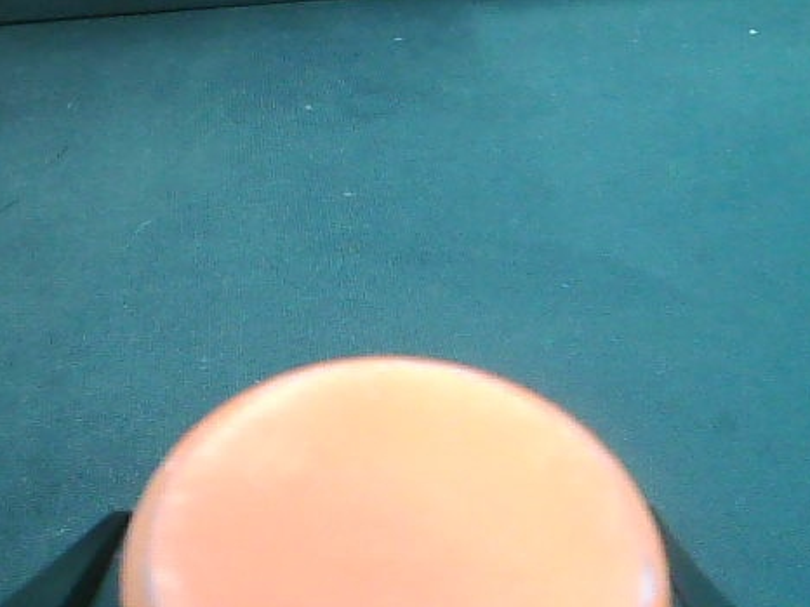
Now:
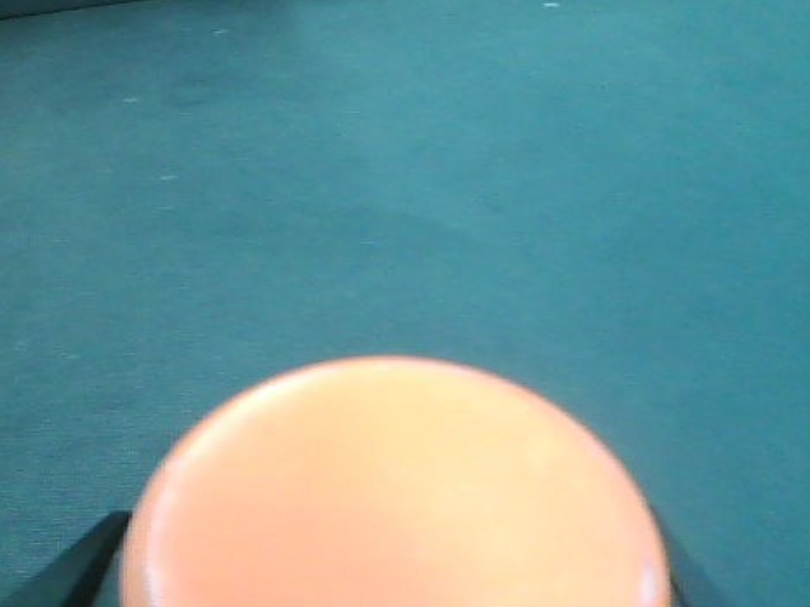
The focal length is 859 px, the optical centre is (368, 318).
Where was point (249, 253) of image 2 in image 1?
[434, 284]
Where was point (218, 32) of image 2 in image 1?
[396, 39]
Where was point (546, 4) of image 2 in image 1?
[751, 31]
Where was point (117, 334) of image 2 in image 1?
[299, 362]
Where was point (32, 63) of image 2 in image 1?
[208, 60]
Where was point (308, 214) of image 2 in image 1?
[496, 247]
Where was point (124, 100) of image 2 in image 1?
[301, 106]
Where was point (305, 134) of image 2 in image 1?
[489, 158]
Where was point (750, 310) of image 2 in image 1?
out of view
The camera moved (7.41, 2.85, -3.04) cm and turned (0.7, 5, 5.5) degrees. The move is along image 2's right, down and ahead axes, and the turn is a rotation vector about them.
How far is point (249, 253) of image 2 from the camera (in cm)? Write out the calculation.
Match in image 1: (434, 284)
Lens distortion: small
With the camera's turn undone = (434, 284) rotated by (-0.7, -5, -5.5) degrees = (356, 292)
Disparity in x = 356 − 249 = 107 px
Pixels from centre = 356 − 368 = -12 px
Depth = (focal length × move right − pixels from centre × move ahead) ÷ disparity = (859 × 7.41 − (-12) × (-3.04)) ÷ 107 = (6365.19 − 36.48) ÷ 107 = 6328.71 ÷ 107 = 59.1 cm
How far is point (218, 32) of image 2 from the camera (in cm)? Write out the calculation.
Match in image 1: (396, 39)
Lens distortion: small
With the camera's turn undone = (396, 39) rotated by (-0.7, -5, -5.5) degrees = (295, 52)
Disparity in x = 295 − 218 = 77 px
Pixels from centre = 295 − 368 = -73 px
Depth = (focal length × move right − pixels from centre × move ahead) ÷ disparity = (859 × 7.41 − (-73) × (-3.04)) ÷ 77 = (6365.19 − 221.92) ÷ 77 = 6143.27 ÷ 77 = 79.8 cm
